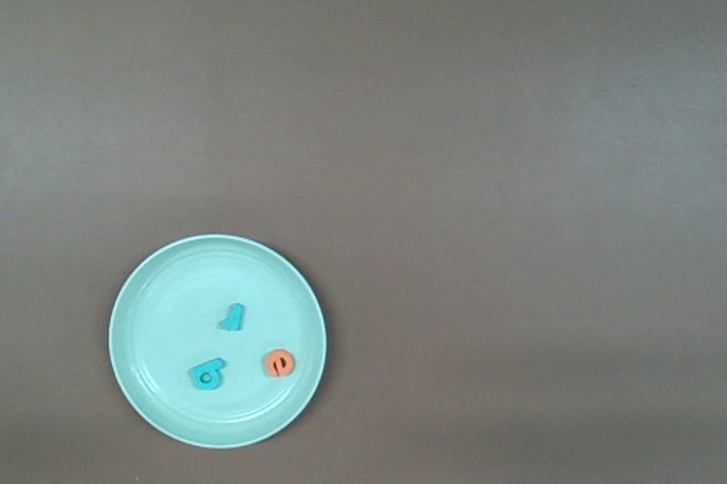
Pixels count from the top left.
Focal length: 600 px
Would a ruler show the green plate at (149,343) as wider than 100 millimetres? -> Yes.
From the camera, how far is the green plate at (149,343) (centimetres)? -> 56.0 centimetres.
